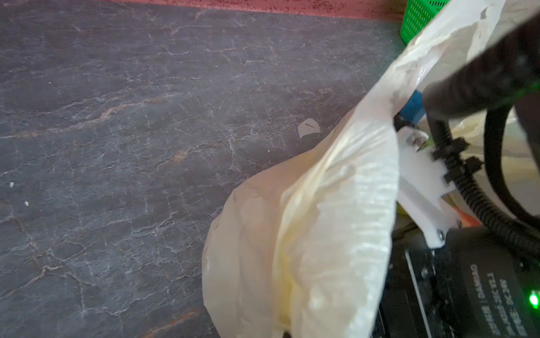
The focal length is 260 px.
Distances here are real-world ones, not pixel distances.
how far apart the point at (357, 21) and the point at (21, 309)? roughly 0.684 metres
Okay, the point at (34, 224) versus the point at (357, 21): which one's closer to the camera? The closer one is the point at (34, 224).
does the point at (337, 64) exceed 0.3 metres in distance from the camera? yes
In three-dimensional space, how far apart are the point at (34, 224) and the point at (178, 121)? I'd say 0.173 metres.
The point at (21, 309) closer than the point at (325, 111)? yes
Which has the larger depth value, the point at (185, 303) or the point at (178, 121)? It's the point at (178, 121).
